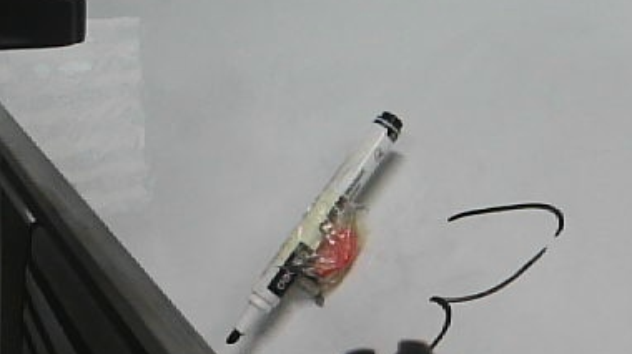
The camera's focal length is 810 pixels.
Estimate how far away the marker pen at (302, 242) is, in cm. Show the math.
Physical span ≈ 14.0 cm
Endpoints: (229, 343), (395, 117)
Span in the image = √((395 − 229)² + (343 − 117)²) = 280 px
Depth = focal length × physical span ÷ span in the image = 810 × 14.0 ÷ 280 = 40.5 cm
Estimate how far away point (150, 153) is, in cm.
55.9
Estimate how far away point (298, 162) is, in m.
0.471
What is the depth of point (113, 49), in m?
0.676
